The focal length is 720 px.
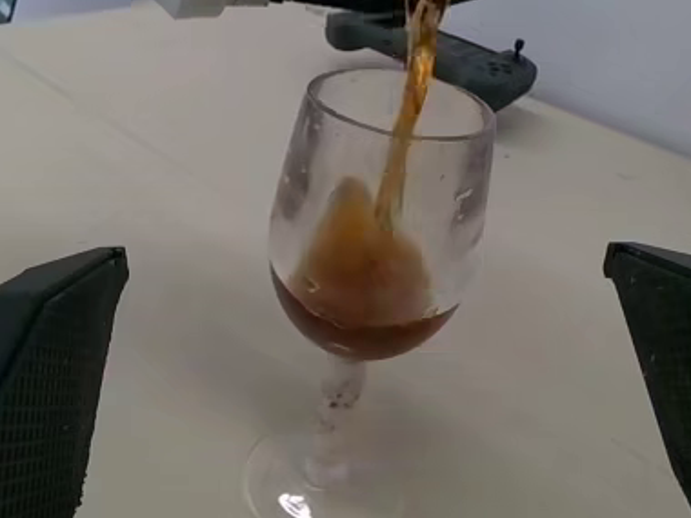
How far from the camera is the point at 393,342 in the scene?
0.253 meters

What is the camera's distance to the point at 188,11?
0.199 meters

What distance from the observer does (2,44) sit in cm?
66.6

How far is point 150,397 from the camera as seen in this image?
328 mm

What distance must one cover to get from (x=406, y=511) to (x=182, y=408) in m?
0.107

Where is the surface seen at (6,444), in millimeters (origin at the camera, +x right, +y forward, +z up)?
(-31, 64, -17)

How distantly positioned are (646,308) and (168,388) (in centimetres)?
27.1

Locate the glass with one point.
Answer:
[360,311]

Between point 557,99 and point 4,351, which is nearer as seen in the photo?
point 4,351

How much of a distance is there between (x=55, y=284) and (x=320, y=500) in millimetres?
239

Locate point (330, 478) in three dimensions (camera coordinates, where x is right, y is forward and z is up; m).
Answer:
(-0.007, 0.308, -0.092)

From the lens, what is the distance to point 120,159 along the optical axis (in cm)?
50.7

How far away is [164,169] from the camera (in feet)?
1.652

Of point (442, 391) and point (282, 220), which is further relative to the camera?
point (442, 391)

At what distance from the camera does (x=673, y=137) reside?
0.681 metres

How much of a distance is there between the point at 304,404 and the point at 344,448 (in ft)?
0.098

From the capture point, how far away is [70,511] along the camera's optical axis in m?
0.081

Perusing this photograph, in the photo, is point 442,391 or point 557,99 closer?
point 442,391
